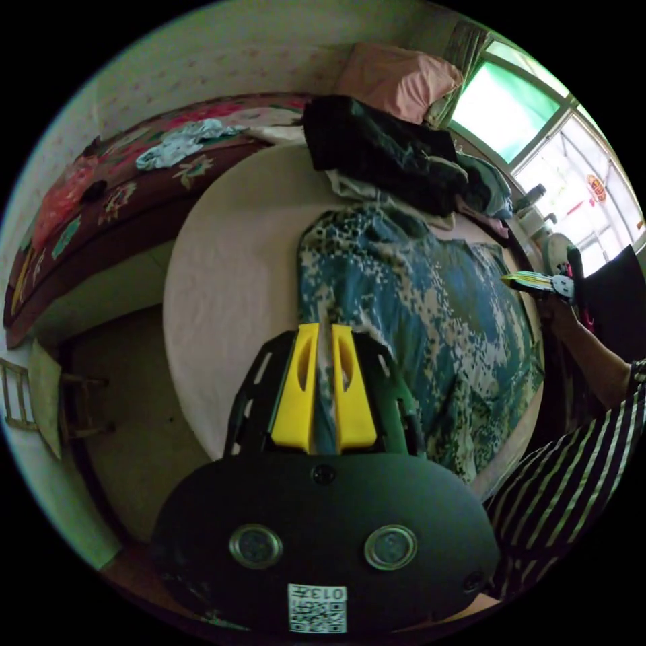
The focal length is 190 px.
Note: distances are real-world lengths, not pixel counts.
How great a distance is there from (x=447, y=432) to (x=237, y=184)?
0.413 meters

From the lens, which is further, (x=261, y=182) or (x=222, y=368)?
(x=261, y=182)

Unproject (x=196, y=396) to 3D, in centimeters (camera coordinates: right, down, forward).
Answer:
(-10.9, 5.8, 13.2)

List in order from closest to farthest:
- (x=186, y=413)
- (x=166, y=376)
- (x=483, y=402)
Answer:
(x=186, y=413) < (x=483, y=402) < (x=166, y=376)

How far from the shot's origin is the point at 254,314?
0.164 m

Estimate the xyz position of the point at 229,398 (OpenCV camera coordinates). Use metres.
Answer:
(-0.080, 0.058, 0.138)

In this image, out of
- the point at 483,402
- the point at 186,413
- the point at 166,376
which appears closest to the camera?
the point at 186,413

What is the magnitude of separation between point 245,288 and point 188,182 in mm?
322

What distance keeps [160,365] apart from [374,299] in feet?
2.902

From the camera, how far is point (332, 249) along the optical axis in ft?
0.631

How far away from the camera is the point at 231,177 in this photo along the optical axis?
212mm

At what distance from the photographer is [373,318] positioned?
18.0 cm

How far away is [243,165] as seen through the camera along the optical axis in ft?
0.740

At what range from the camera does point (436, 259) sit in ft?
0.814

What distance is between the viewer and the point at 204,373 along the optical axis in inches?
5.47

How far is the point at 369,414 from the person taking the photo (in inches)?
2.68

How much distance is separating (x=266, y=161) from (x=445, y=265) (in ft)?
1.123

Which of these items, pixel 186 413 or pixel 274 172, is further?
pixel 274 172

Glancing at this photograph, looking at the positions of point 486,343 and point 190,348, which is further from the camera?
point 486,343

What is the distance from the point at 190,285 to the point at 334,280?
0.473 ft

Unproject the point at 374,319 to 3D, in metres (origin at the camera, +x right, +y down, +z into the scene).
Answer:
(0.047, -0.007, 0.179)

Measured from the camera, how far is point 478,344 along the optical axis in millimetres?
219
